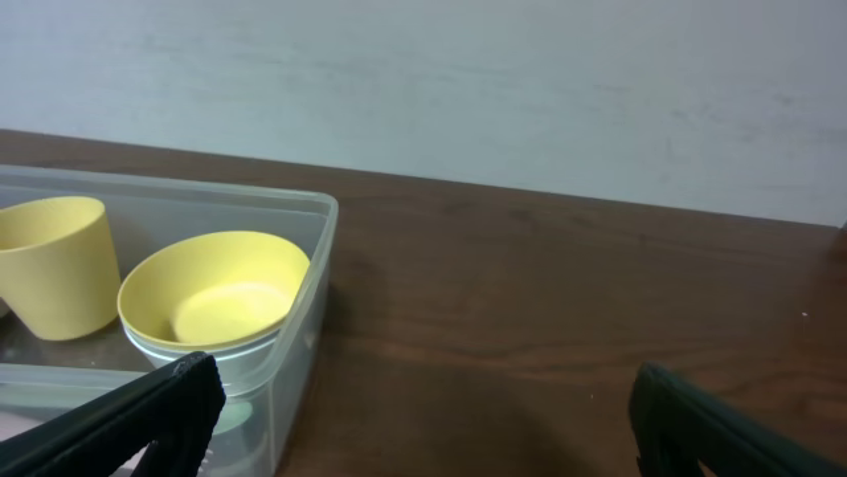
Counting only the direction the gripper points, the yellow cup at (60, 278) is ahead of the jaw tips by 169mm.
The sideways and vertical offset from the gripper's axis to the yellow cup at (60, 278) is 237mm to the left and 70mm down.
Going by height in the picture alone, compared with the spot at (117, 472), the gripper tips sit higher.
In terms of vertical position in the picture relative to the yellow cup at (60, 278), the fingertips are further down.
